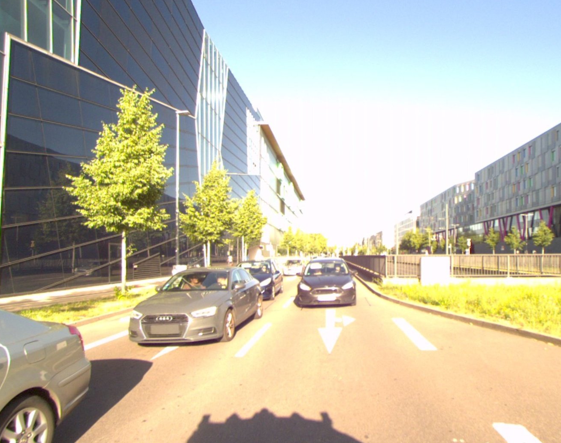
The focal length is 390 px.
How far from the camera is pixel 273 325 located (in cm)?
952

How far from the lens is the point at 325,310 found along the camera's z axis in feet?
38.2

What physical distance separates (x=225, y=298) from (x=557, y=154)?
89.2 metres

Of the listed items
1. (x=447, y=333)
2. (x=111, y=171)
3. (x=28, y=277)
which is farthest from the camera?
(x=28, y=277)

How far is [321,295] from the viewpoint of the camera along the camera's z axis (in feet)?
36.3

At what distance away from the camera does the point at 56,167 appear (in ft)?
60.3

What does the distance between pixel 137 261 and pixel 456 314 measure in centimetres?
2032

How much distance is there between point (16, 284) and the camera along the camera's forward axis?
52.2 ft

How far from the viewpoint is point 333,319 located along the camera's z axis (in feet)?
32.6

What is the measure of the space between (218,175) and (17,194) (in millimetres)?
10812

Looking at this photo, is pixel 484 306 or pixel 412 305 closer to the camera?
pixel 484 306

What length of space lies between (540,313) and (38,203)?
18.2 m

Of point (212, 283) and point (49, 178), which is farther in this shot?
point (49, 178)

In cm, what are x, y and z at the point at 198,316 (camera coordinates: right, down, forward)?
(-135, 167, 688)

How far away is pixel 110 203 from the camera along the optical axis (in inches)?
529

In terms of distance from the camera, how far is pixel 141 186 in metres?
13.8

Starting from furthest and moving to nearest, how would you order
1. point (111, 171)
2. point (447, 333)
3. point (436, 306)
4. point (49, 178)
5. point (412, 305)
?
1. point (49, 178)
2. point (111, 171)
3. point (412, 305)
4. point (436, 306)
5. point (447, 333)

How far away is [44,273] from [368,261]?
16.9 metres

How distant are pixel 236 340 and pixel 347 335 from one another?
2.32 meters

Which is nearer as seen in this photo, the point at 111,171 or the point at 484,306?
the point at 484,306

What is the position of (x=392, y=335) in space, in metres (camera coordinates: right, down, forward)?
(2.33, 2.33, 7.57)

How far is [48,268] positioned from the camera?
1758 cm

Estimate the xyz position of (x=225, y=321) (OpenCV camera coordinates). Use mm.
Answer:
(-941, 1840, 7164)
